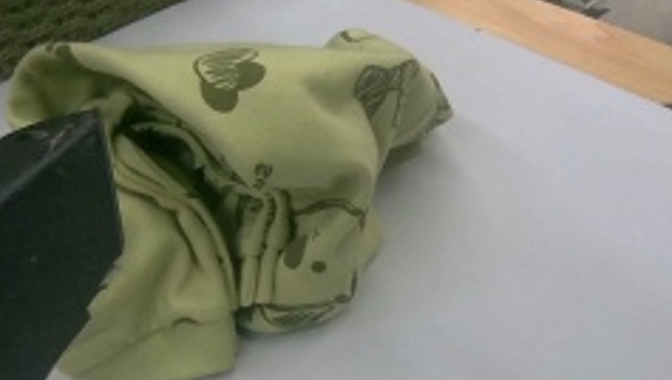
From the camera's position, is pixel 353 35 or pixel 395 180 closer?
pixel 353 35

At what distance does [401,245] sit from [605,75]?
0.23 metres

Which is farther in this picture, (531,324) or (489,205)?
(489,205)

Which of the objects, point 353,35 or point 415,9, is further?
point 415,9

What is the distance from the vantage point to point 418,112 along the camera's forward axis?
283 millimetres

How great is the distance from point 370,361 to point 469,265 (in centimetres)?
6.8

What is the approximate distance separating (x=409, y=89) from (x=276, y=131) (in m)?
0.08

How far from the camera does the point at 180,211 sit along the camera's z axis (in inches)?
10.00

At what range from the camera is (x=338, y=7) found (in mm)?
479

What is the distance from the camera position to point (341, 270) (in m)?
0.26

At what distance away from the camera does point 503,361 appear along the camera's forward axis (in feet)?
0.85

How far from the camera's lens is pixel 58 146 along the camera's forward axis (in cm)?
7.9

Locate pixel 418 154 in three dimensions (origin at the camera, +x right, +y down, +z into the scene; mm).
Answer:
(48, -21, 352)

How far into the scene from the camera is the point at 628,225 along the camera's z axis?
0.30 metres

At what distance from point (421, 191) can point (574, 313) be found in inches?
3.97

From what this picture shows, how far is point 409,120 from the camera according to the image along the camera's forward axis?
28.4 centimetres

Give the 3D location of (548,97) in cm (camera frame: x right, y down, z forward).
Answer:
(13.5, -5.9, 38.0)
